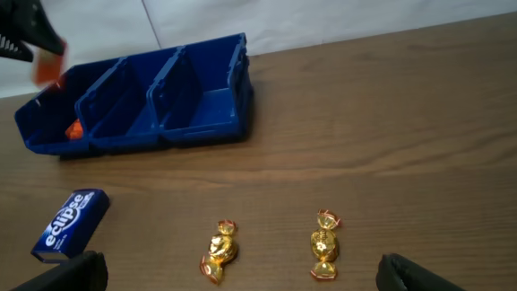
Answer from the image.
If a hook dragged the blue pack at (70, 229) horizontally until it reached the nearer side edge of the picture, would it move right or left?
left
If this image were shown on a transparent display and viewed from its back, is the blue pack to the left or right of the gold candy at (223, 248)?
right
